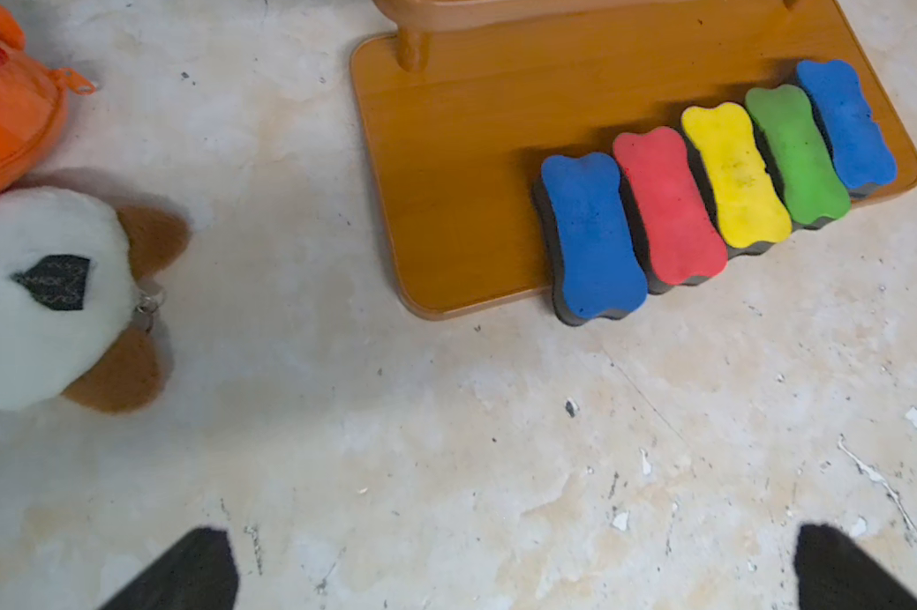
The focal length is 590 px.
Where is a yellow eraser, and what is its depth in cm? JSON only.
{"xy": [755, 223], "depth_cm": 27.4}
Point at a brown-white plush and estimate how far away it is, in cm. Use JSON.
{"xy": [7, 296], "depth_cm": 19.9}
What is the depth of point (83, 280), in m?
0.21
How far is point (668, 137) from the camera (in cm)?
28.3
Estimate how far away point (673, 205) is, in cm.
26.9
